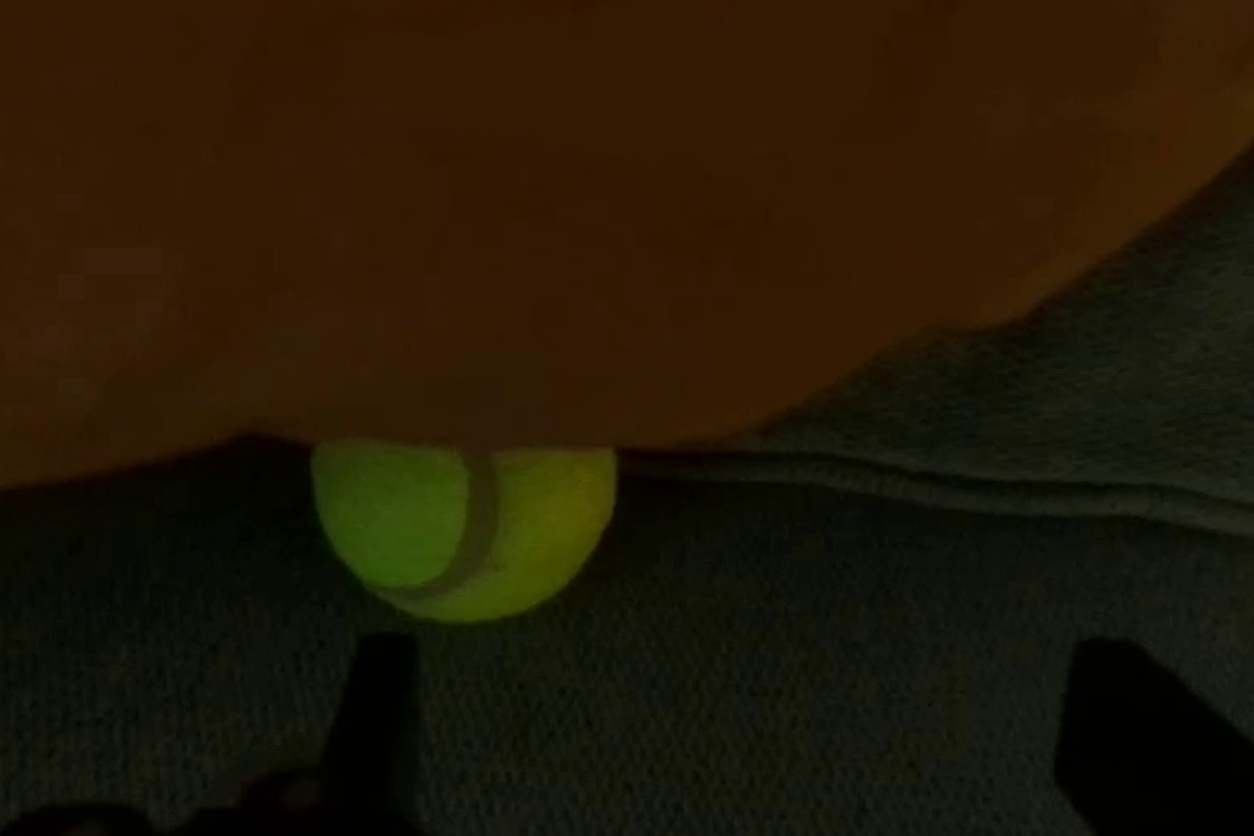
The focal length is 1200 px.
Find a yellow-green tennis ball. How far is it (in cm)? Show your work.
Location: (463, 527)
Opposite edges: (326, 529), (599, 539)
Apparent span = sqrt((599 - 326)**2 + (539 - 529)**2) = 273 px
Actual span ~ 5.4 cm
Distance from the camera = focal length * actual span / apparent span = 1200 * 5.4 / 273 = 23.7 cm
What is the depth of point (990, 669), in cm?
25.3
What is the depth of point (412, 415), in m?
0.148
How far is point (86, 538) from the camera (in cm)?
26.8
